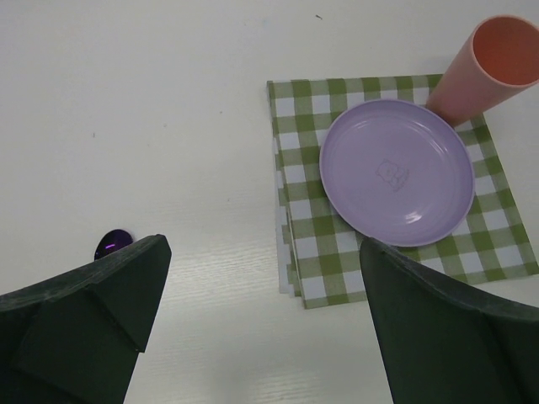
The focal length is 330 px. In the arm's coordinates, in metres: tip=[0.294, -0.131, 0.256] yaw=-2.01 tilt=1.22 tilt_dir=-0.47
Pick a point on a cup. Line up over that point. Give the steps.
Cup: at (494, 66)
Going straight down, the gripper lands at: (254, 286)
Offset right in the picture ≈ 0.293 m
Offset up in the picture ≈ 0.265 m
Picture right, in the arm's axes = (cos(yaw), sin(yaw)) = (cos(-2.01), sin(-2.01)) = (-0.425, -0.905)
Picture up, in the arm's axes = (-sin(yaw), cos(yaw)) = (0.905, -0.425)
Move = offset right × picture right + offset up × picture up = 0.293 × (-0.425, -0.905) + 0.265 × (0.905, -0.425) = (0.115, -0.378) m
Target = tip + move = (0.294, -0.131) + (0.115, -0.378) = (0.409, -0.509) m
Distance to move = √(0.115² + (-0.378)²) = 0.395 m
Lined up to begin with (within 0.02 m)? 0.395 ≥ 0.02, so no
